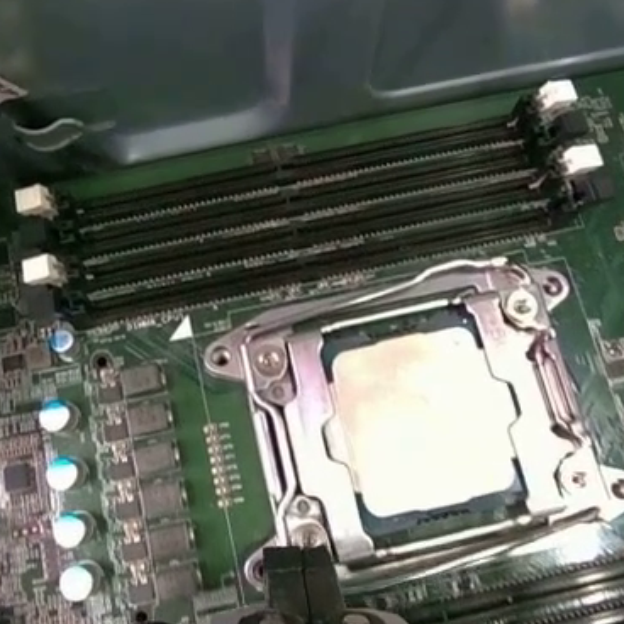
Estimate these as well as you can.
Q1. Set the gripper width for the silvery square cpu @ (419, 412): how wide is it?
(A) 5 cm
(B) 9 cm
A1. A

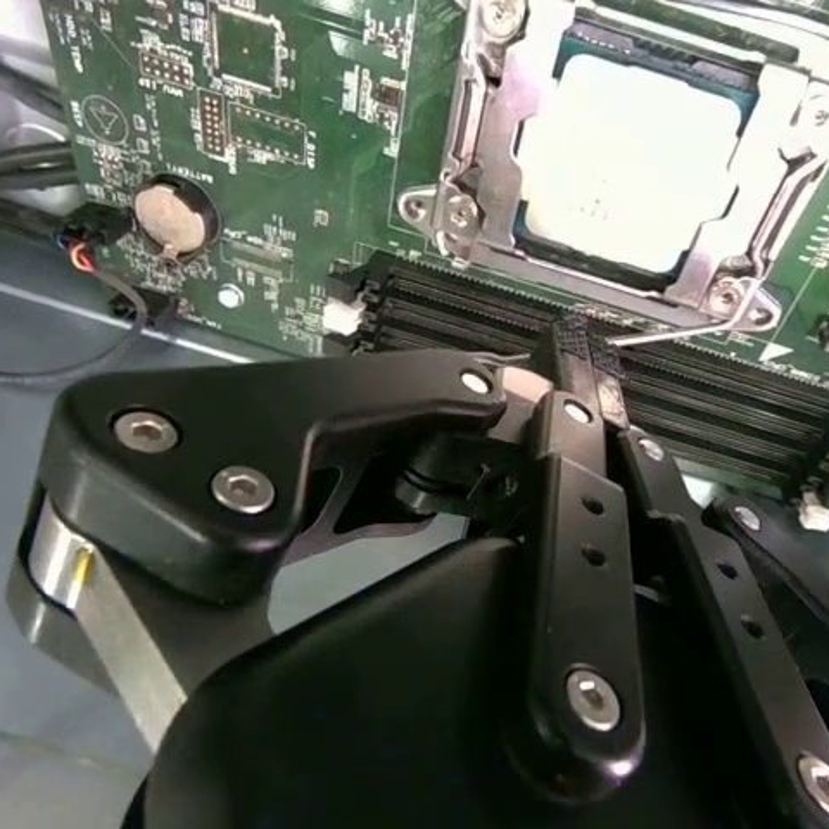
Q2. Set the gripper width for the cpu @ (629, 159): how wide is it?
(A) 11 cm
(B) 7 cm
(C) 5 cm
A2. C

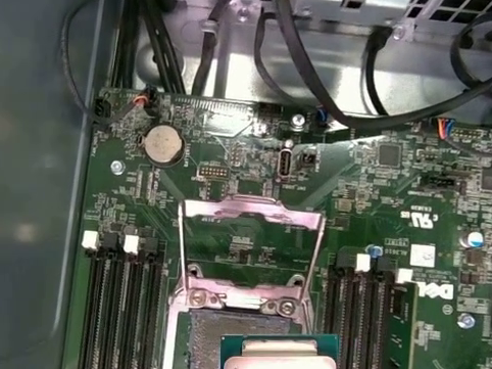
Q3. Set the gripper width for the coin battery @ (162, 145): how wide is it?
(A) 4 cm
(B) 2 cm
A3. B

